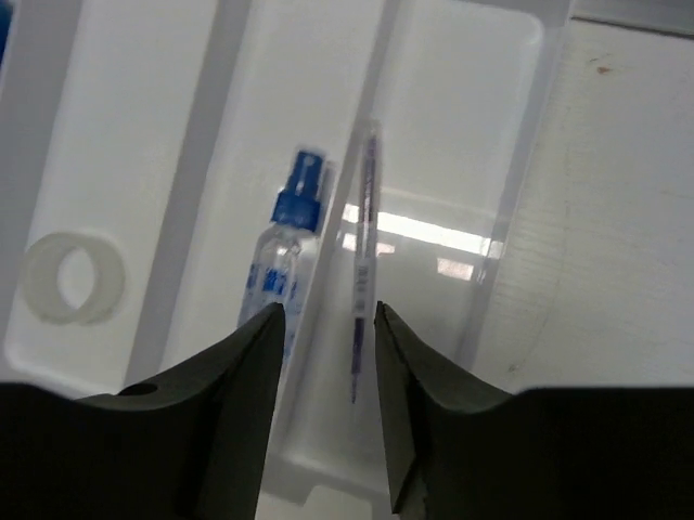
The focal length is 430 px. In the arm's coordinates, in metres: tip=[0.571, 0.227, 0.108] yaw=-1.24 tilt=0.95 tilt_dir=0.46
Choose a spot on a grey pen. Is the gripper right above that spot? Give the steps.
Grey pen: at (363, 255)
Going straight down, the gripper lands at: (359, 305)
Error right in the image ≈ 0.003 m
Error up in the image ≈ 0.027 m
Image right, in the arm's axes = (cos(yaw), sin(yaw)) = (cos(-1.24), sin(-1.24)) = (0.325, -0.946)
Image up, in the arm's axes = (-sin(yaw), cos(yaw)) = (0.946, 0.325)
Move = error right × image right + error up × image up = 0.003 × (0.325, -0.946) + 0.027 × (0.946, 0.325) = (0.027, 0.006) m
New position = tip + move = (0.571, 0.227) + (0.027, 0.006) = (0.598, 0.233) m
Distance to move = √(0.027² + 0.006²) = 0.028 m
Lined up (within 0.02 m)? 0.028 ≥ 0.02, so no
